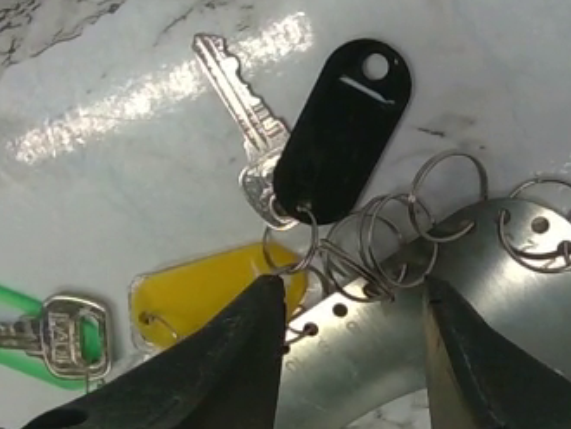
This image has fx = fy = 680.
Question: I need the width of the black-tagged key located at x=360, y=97. [centimetres]
Answer: About 2.2cm.

Question: Now determine: the black-tagged key located at x=360, y=97 or the green-tagged key located at x=56, y=343, which is farther from the camera?
Answer: The green-tagged key.

Question: Find the real distance, not the image one, between the black-tagged key located at x=360, y=97 and the yellow tag located at x=175, y=300. [centimetres]
Answer: About 7.6cm.

